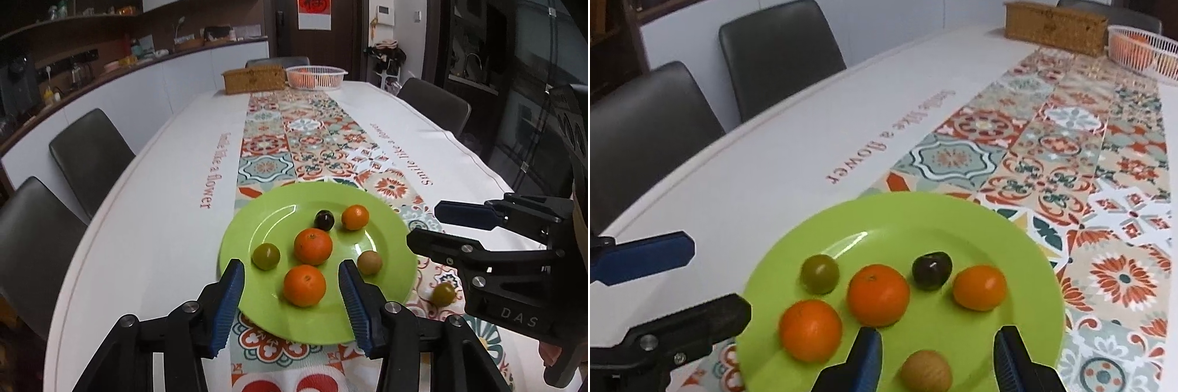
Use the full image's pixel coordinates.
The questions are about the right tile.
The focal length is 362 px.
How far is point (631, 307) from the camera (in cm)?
24.2
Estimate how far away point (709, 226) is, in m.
0.320
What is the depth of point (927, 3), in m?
1.542
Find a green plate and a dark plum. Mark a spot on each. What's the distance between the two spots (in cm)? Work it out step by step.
Green plate: at (933, 225), depth ≈ 28.8 cm
Dark plum: at (931, 270), depth ≈ 24.0 cm
Difference across the image ≈ 3.2 cm
Depth difference = 28.8 - 24.0 = 4.8 cm
Straight-line distance = √(difference across the image² + depth difference²) = √(3.2² + 4.8²) = 5.8 cm
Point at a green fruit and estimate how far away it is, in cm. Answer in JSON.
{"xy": [820, 273], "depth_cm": 24.1}
